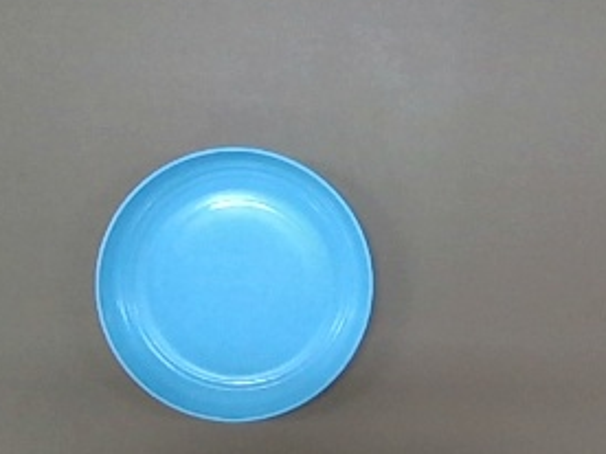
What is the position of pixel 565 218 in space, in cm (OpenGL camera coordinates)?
(19.9, 0.7, -63.0)

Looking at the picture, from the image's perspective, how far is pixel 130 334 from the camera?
63.5 cm

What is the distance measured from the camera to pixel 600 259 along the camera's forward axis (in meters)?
0.631

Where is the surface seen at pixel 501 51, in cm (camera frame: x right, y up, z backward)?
(15.0, 13.2, -62.5)

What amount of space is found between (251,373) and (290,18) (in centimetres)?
26.5

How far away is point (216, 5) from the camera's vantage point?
632 mm

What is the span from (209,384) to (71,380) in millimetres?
104

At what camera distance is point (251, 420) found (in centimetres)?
62.4

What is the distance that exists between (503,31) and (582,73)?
0.223 feet

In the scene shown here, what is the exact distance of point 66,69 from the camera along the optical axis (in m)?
0.639

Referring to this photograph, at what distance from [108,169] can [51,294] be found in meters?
0.101

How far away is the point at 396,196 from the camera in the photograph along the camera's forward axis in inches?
24.99

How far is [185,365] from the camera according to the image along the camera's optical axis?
2.098 feet

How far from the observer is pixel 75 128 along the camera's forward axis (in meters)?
0.641

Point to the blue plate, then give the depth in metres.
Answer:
(233, 286), 0.637 metres
